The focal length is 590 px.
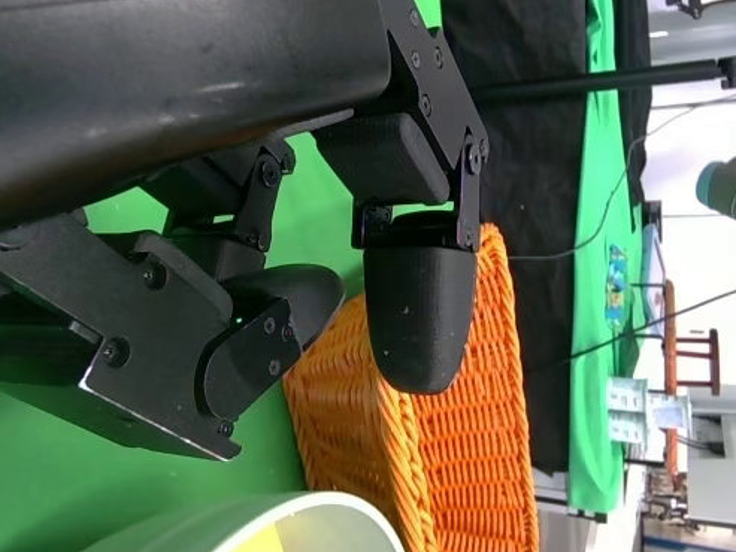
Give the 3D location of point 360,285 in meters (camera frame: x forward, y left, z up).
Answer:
(0.396, 0.005, -0.006)

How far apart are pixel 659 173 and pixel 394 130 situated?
1.748 metres

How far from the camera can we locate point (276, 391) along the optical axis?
320mm

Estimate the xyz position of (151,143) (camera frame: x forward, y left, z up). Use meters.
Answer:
(0.061, 0.022, 0.014)

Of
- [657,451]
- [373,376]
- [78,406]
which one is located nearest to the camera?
[78,406]

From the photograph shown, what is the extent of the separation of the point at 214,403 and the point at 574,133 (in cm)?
76.4

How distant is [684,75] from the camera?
2.101ft

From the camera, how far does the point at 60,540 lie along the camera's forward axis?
0.709ft

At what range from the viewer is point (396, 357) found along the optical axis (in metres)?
0.136

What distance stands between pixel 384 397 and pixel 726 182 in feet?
4.171

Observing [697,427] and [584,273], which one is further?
[697,427]

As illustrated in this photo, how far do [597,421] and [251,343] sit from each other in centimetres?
87.4

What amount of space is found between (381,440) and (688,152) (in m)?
1.633

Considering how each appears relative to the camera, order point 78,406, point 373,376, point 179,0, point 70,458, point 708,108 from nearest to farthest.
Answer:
point 179,0 → point 78,406 → point 70,458 → point 373,376 → point 708,108

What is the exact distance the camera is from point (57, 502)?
21.5cm

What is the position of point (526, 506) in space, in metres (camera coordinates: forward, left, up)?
(0.454, -0.123, -0.179)

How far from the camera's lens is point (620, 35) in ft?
3.093

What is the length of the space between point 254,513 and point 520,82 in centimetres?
69.7

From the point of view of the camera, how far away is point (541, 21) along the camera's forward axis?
2.386ft

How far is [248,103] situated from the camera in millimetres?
69

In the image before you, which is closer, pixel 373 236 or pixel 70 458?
pixel 373 236

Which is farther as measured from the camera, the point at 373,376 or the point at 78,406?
the point at 373,376

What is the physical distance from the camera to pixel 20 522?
0.204 m
